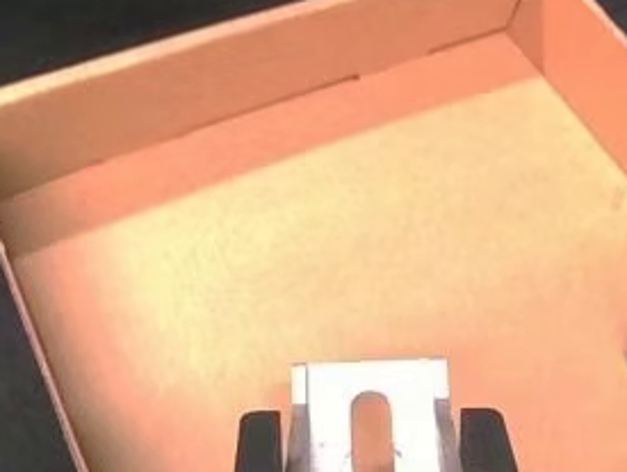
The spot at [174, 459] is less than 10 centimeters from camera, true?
No
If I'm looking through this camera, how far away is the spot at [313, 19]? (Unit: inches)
11 inches
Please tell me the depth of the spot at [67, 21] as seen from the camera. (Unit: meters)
0.30 meters
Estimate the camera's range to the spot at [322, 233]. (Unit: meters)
0.28 meters
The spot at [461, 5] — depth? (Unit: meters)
0.31 meters
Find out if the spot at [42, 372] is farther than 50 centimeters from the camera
No
